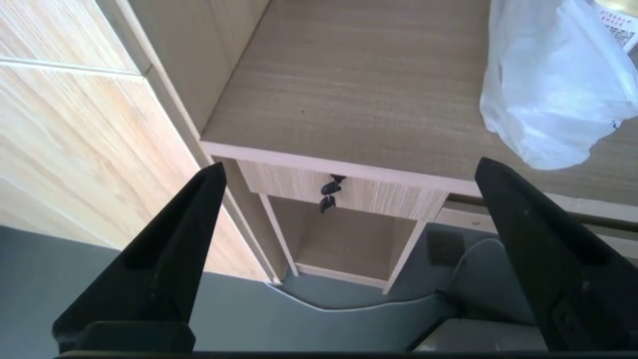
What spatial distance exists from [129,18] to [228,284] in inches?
36.05

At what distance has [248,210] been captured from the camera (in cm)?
63.0

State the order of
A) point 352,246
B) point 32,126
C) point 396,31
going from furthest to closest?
point 352,246
point 396,31
point 32,126

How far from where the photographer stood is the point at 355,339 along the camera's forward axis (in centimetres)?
95.7

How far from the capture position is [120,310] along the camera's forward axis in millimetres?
73

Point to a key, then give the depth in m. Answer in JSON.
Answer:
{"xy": [328, 190], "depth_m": 0.427}

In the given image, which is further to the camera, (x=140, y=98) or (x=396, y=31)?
(x=396, y=31)

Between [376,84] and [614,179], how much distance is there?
300 mm

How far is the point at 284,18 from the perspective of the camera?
54.3cm

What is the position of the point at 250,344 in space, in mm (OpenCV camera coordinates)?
(-209, 467, 970)

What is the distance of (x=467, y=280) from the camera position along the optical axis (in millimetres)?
1025

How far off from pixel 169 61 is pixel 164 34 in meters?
0.025

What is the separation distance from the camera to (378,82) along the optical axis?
17.96 inches

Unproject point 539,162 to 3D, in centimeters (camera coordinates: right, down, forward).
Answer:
(23.5, -2.8, 34.9)

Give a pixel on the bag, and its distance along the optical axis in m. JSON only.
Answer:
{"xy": [553, 90], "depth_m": 0.303}

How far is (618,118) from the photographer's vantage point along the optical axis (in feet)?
1.024

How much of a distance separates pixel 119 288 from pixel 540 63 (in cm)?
37.7

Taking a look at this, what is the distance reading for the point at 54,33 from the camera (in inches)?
11.17

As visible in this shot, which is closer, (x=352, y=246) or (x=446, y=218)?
(x=446, y=218)
